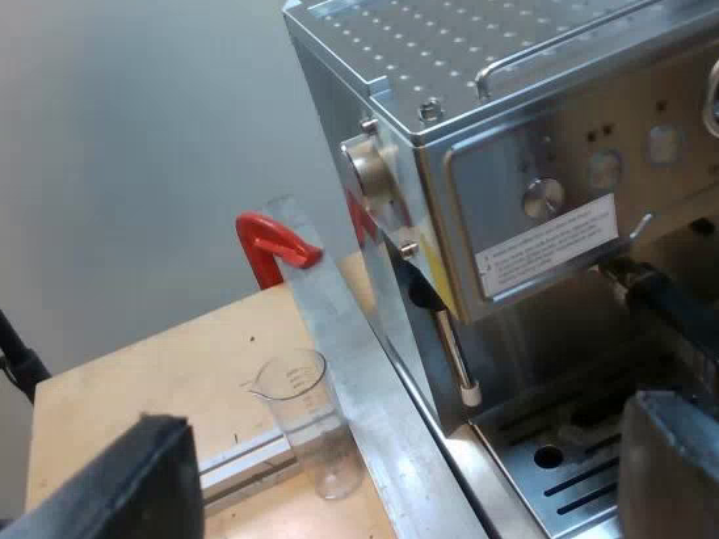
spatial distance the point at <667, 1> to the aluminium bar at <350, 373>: 383 millimeters
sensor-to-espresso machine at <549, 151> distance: 333 millimeters
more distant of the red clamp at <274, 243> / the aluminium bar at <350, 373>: the red clamp
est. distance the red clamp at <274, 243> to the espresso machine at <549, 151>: 509 millimeters
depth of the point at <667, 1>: 342 millimeters
